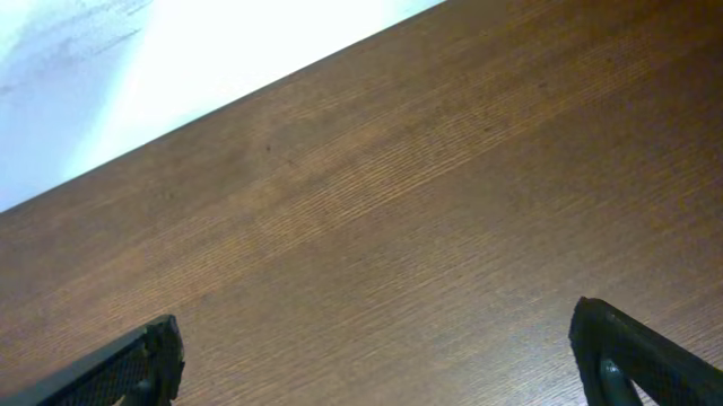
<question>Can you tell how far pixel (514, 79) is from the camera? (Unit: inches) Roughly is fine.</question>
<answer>13 inches.</answer>
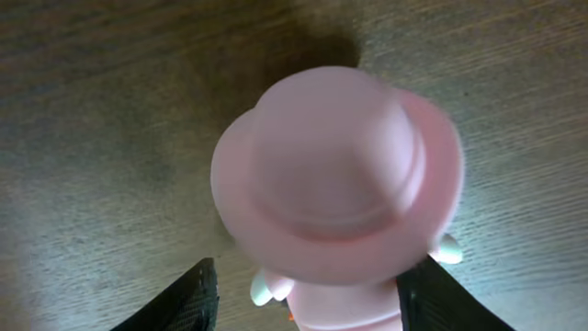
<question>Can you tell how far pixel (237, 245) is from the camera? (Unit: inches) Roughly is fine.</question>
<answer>5 inches.</answer>
